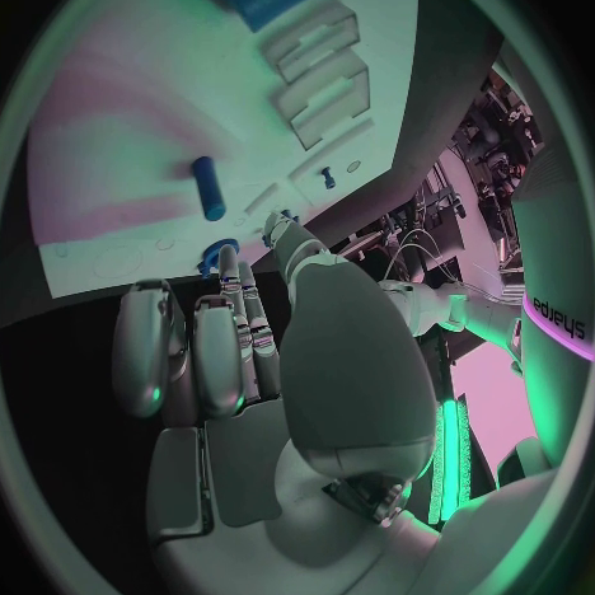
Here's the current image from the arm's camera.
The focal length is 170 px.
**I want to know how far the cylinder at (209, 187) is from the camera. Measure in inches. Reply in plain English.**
In this image, the depth of the cylinder at (209, 187) is roughly 3.7 inches.

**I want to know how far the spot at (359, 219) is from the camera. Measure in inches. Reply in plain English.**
In this image, the depth of the spot at (359, 219) is roughly 20.6 inches.

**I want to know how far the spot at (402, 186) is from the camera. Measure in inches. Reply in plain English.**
In this image, the depth of the spot at (402, 186) is roughly 15.8 inches.

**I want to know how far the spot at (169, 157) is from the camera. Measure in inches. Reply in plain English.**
In this image, the depth of the spot at (169, 157) is roughly 3.3 inches.

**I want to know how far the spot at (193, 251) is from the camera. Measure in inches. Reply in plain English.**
In this image, the depth of the spot at (193, 251) is roughly 8.5 inches.

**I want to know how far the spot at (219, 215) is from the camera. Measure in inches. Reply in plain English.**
In this image, the depth of the spot at (219, 215) is roughly 4.0 inches.

